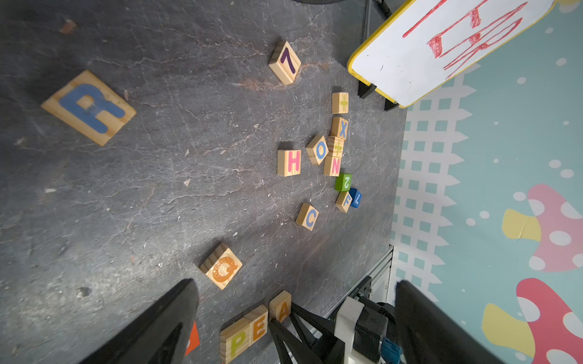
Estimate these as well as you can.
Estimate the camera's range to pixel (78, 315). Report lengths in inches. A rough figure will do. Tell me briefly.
5 inches from the camera.
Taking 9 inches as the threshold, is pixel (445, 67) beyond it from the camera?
Yep
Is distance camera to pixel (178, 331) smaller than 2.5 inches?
Nope
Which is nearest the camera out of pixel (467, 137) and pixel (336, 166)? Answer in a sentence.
Pixel (336, 166) is nearer the lens.
